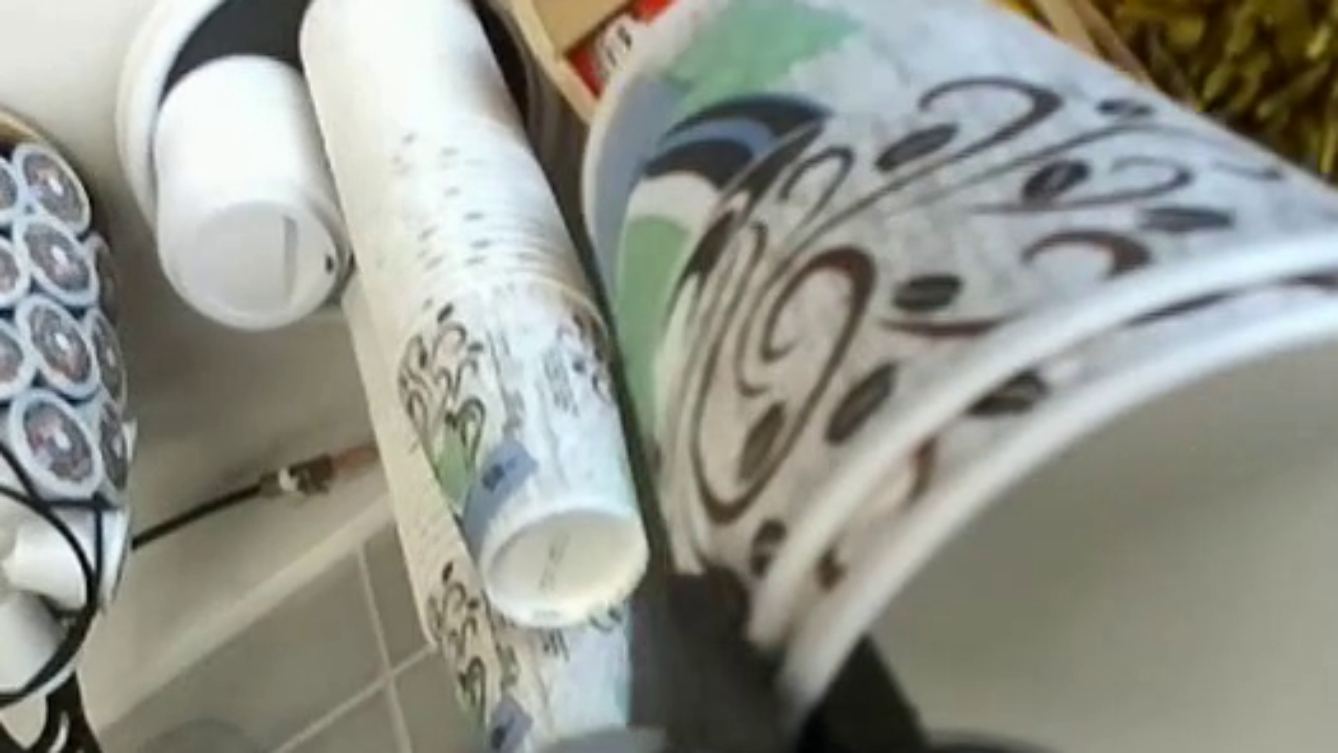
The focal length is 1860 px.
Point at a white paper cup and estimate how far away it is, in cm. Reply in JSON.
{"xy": [250, 227], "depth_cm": 85.8}
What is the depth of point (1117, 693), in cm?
19.3
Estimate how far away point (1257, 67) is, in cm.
64.4
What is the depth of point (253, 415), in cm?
100.2
